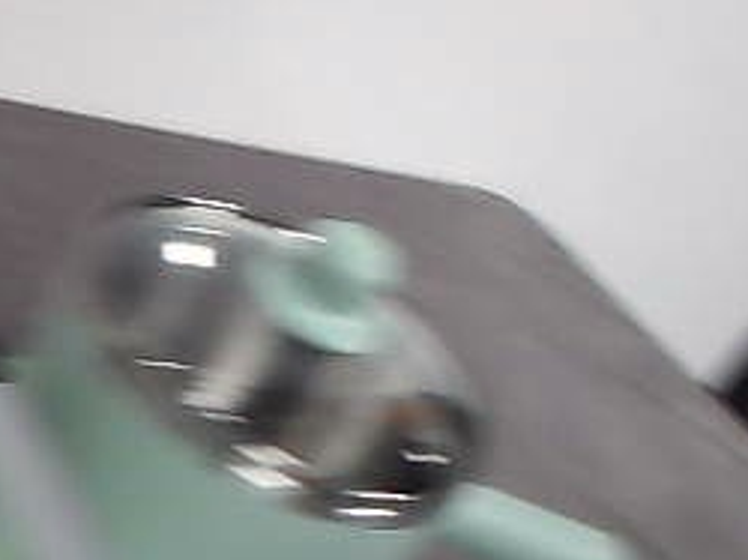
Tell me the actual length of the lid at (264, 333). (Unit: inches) approx. 5.9 inches
